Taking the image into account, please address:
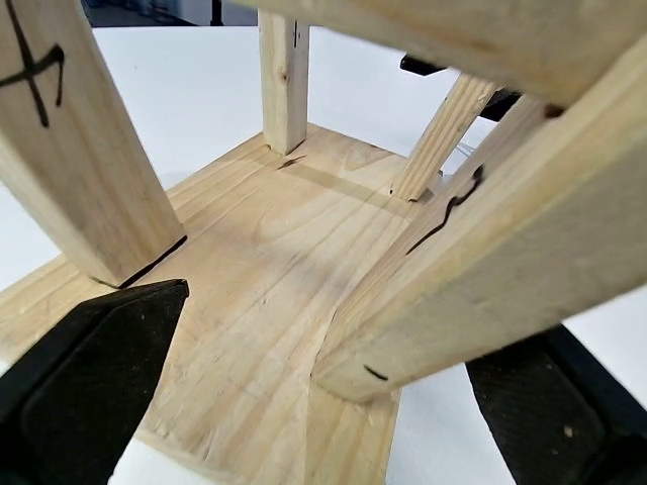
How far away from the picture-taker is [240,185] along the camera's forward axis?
0.205 metres

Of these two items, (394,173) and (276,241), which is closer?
(276,241)

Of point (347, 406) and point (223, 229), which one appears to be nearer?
point (347, 406)

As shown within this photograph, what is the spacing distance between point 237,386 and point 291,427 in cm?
2.5

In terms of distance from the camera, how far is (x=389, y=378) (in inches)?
3.74

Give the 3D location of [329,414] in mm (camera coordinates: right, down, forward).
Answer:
(2, 56, 115)

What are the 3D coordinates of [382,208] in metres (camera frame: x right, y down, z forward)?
(0.041, -0.039, 0.214)

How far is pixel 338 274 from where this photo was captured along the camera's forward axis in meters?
0.163

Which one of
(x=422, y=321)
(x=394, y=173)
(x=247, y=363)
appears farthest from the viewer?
(x=394, y=173)

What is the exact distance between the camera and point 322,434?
0.110 meters

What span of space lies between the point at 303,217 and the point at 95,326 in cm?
14.2

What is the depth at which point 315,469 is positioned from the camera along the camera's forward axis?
0.103m

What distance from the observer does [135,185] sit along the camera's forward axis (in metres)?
0.126

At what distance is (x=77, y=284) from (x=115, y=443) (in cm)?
9.6

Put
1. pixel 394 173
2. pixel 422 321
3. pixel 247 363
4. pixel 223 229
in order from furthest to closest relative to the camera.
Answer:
pixel 394 173 → pixel 223 229 → pixel 247 363 → pixel 422 321

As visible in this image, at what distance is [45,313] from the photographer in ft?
0.403

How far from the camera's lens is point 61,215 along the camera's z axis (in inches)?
4.18

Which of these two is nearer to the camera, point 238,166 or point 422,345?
point 422,345

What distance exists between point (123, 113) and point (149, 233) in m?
0.050

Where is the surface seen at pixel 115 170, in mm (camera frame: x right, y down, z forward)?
(-79, -36, 117)

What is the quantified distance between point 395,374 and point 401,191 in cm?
16.2

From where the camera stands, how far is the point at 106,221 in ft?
0.394

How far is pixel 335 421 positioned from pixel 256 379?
1.33 inches
